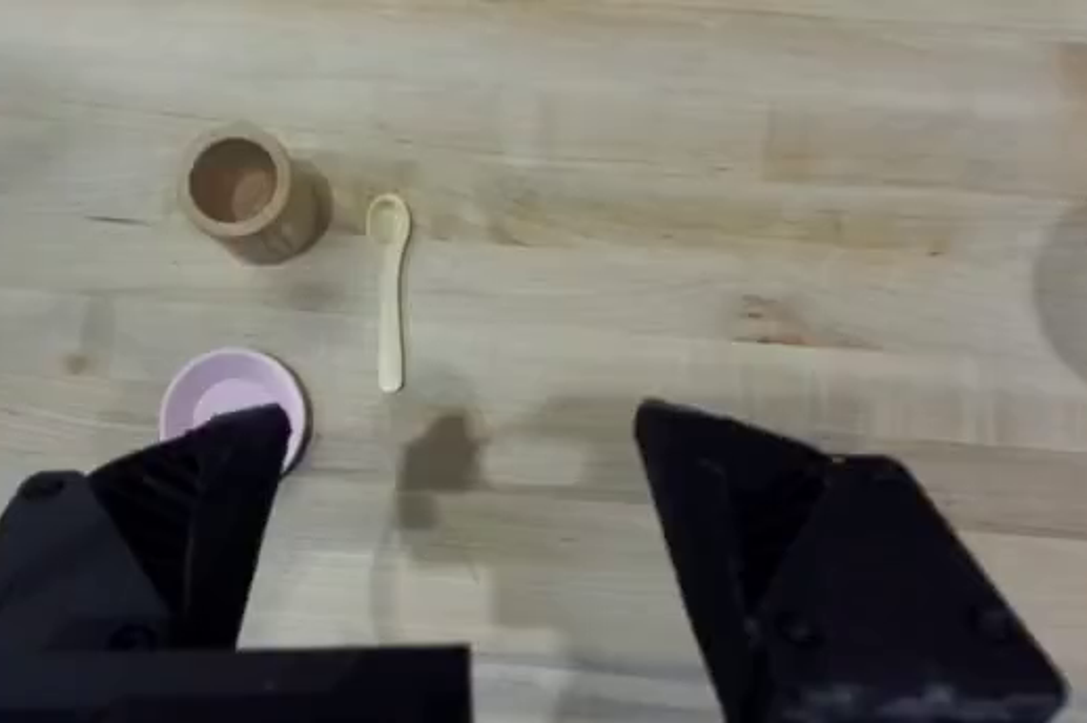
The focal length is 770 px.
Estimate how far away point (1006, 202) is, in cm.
41.9
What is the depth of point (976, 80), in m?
0.428
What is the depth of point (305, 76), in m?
0.446
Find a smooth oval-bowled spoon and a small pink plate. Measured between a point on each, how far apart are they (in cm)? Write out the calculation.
Smooth oval-bowled spoon: at (387, 213), depth ≈ 43.1 cm
Small pink plate: at (232, 379), depth ≈ 42.2 cm
Gap in the image plane ≈ 12.6 cm
Depth gap = 43.1 - 42.2 = 0.9 cm
Straight-line distance = sqrt(gap in the image plane^2 + depth gap^2) = sqrt(12.6^2 + 0.9^2) = 12.6 cm
